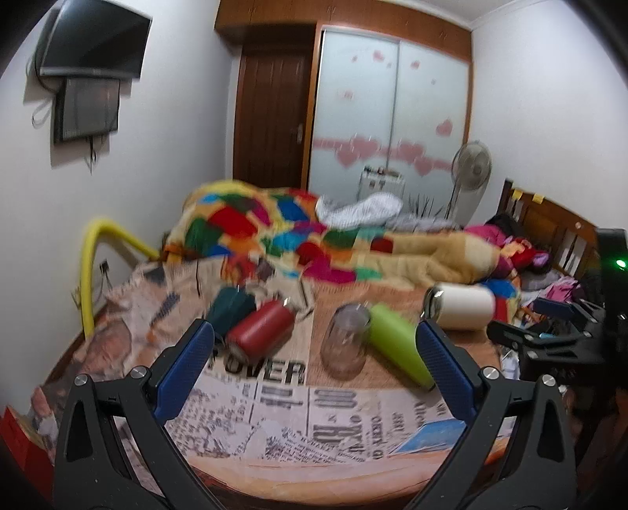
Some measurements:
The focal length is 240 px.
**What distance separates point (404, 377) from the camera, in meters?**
0.319 meters

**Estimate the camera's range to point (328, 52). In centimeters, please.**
161.1 centimeters

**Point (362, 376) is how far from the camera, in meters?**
0.324 meters

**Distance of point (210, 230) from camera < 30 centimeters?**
no

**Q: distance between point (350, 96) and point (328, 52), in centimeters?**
49.7 centimeters

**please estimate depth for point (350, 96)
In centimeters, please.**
181.0 centimeters

